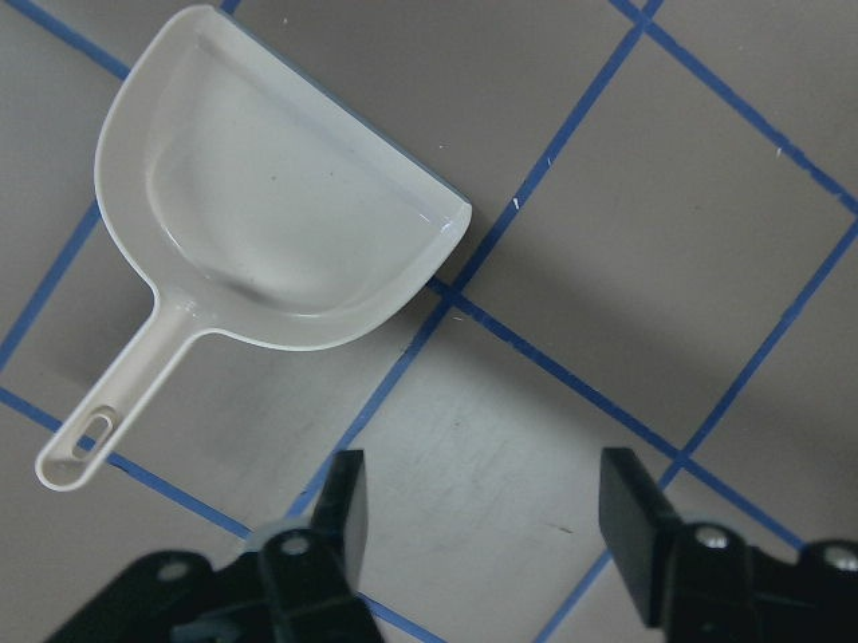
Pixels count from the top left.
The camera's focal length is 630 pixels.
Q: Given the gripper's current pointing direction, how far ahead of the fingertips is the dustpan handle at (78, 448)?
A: Roughly 8.9 inches.
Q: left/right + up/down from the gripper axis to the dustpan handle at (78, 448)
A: Shift 9.9 inches to the left and 3.7 inches down.
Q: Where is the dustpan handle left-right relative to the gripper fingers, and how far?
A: Should be 9.9 inches to the left.
